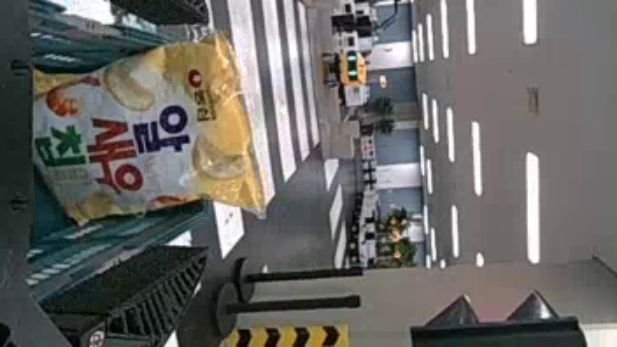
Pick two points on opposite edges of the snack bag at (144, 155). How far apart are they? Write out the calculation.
Actual span ≈ 15.2 cm
Edge pixels: (126, 59), (154, 208)
Span in pixels = √((154 − 126)² + (208 − 59)²) = 152 px
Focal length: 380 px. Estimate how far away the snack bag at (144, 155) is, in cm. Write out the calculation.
Distance = focal length × actual span ÷ span in pixels = 380 × 15.2 ÷ 152 = 38.0 cm
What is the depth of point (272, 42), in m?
4.092
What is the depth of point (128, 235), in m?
0.356
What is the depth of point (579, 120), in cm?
304.6
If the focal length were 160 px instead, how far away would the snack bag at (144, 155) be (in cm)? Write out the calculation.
Distance = focal length × actual span ÷ span in pixels = 160 × 15.2 ÷ 152 = 16.0 cm
